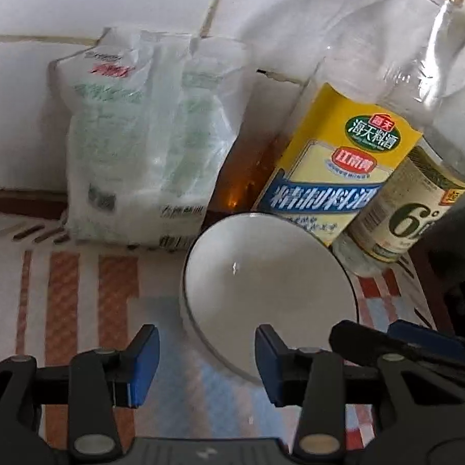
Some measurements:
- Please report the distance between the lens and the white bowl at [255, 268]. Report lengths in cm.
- 25.8 cm
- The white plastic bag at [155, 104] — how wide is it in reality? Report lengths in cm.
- 10.3 cm
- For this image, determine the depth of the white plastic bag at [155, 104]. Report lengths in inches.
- 8.6 in
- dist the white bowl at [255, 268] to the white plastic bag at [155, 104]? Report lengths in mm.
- 125 mm
